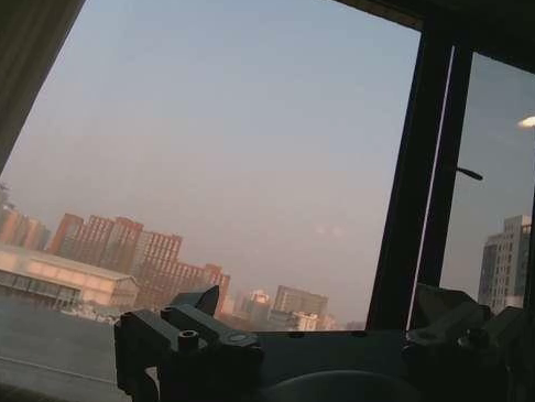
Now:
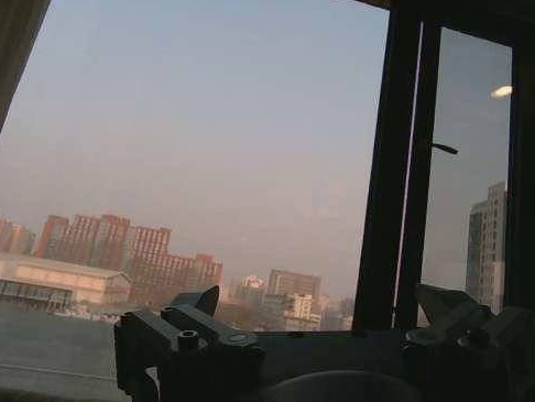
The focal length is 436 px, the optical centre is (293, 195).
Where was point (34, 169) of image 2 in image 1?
[54, 165]
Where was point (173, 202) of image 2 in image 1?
[188, 209]
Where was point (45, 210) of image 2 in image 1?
[61, 209]
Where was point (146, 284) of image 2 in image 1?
[154, 290]
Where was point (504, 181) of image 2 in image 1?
[524, 214]
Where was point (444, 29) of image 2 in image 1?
[476, 54]
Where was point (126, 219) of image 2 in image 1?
[139, 224]
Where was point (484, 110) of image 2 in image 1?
[511, 140]
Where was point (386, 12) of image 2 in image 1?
[418, 34]
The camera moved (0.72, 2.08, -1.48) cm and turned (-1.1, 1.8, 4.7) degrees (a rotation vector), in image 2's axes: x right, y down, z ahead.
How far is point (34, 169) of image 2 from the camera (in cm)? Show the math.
In image 1: (54, 165)
Lens distortion: small
Corrected for the turn = (54, 165) rotated by (1.1, -1.8, -4.7) degrees = (34, 177)
Disparity in y = 177 - 169 = 8 px, too small to triangulate
Estimated depth ~ 115.5 cm
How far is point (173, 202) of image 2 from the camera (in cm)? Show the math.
In image 1: (188, 209)
Lens distortion: small
Corrected for the turn = (188, 209) rotated by (1.1, -1.8, -4.7) degrees = (175, 210)
Disparity in y = 210 - 202 = 8 px, too small to triangulate
Estimated depth ~ 122.3 cm
